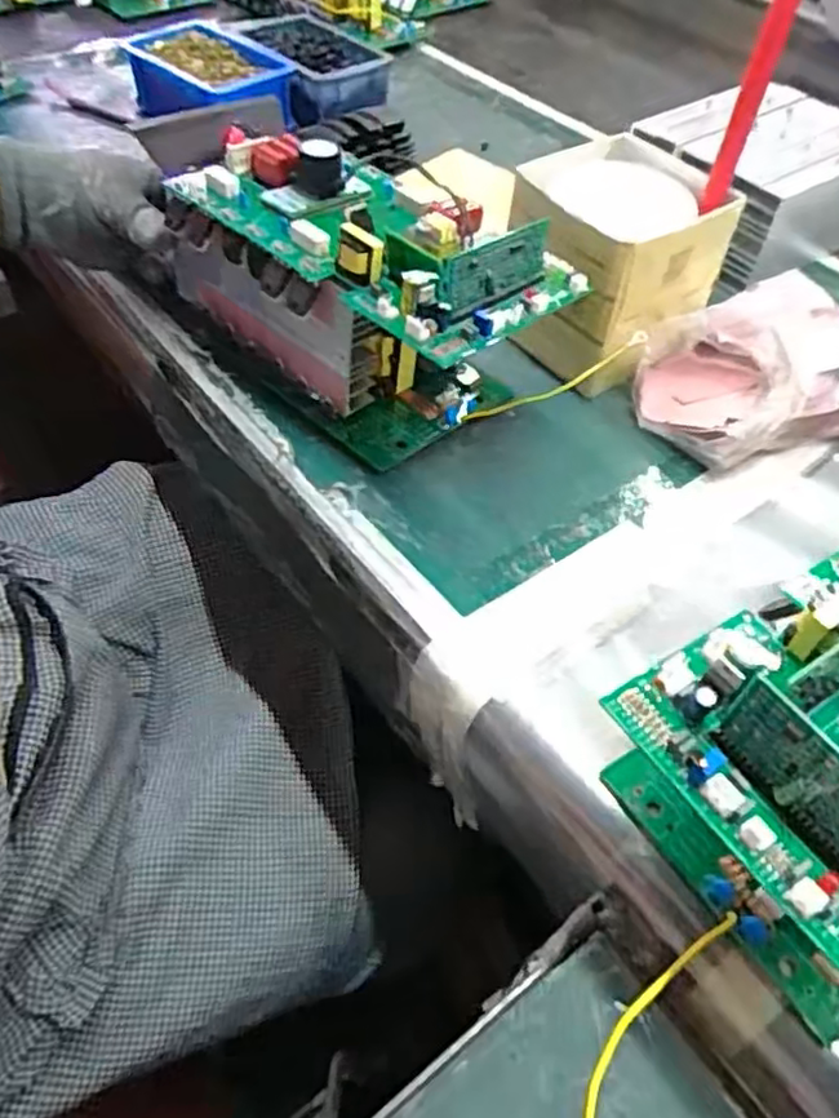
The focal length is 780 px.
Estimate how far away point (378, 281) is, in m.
0.413
